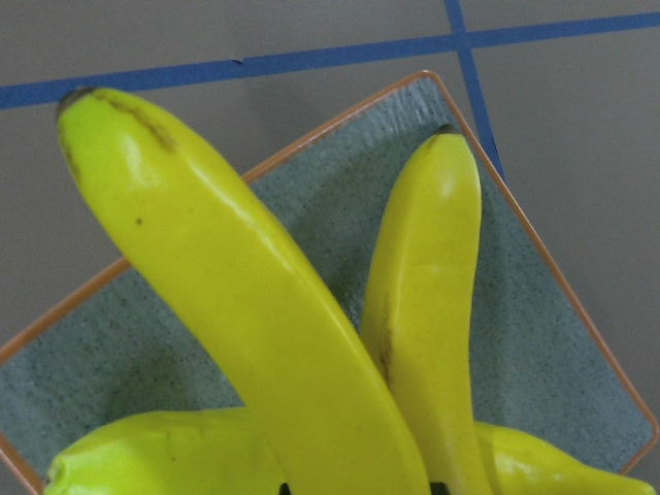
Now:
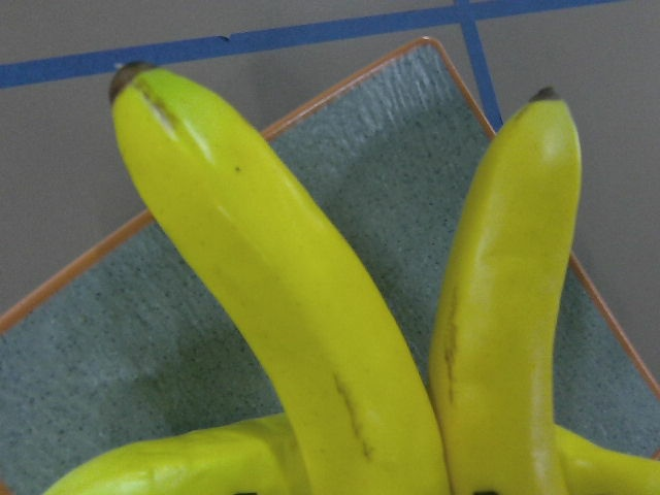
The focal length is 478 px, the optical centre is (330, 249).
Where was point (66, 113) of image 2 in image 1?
hidden
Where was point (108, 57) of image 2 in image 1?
[129, 77]
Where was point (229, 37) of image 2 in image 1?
[242, 61]
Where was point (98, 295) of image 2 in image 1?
[123, 302]
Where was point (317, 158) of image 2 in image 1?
[324, 178]
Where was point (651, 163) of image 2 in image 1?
[634, 184]
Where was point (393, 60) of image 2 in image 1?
[395, 91]
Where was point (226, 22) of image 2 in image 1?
[239, 47]
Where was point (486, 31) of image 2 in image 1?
[481, 59]
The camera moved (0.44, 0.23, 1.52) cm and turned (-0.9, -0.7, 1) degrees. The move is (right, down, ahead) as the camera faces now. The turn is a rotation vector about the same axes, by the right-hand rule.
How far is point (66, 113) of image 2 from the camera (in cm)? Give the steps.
In image 1: hidden, so can't triangulate
Depth ≈ 20.6 cm
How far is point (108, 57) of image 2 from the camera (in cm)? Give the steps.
In image 1: (129, 77)
Lens distortion: small
With the camera's turn undone = (129, 77) rotated by (0.9, 0.7, -1) degrees = (132, 73)
Parallax in x = 132 - 108 = 24 px
Pixels from centre = 132 - 330 = -198 px
Depth = (focal length · move right - pixels from centre · move ahead) / parallax = (478 · 0.44 - (-198) · 1.52) / 24 = (210.32 - (-300.96)) / 24 = 511.28 / 24 = 21.3 cm
